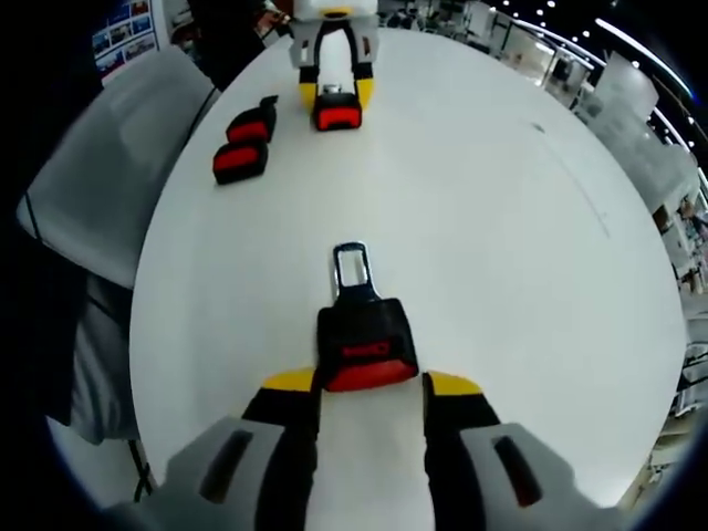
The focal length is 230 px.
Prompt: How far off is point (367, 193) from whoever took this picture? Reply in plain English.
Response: Seen from the camera, point (367, 193) lies at a depth of 18.3 cm.

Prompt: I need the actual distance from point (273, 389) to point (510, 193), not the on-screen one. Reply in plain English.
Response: The direct distance between point (273, 389) and point (510, 193) works out to 25.5 cm.

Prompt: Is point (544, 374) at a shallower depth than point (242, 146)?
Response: yes

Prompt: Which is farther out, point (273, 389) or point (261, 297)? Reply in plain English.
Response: Of point (273, 389) and point (261, 297), the more remote from the camera is point (261, 297).

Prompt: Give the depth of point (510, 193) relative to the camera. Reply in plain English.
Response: The distance from the camera to point (510, 193) is 19.5 cm.

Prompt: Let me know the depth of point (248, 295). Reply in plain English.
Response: Along the camera's viewing axis, point (248, 295) is 14.4 cm out.

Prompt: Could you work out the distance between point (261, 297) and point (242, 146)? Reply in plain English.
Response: The direct distance between point (261, 297) and point (242, 146) works out to 13.6 cm.

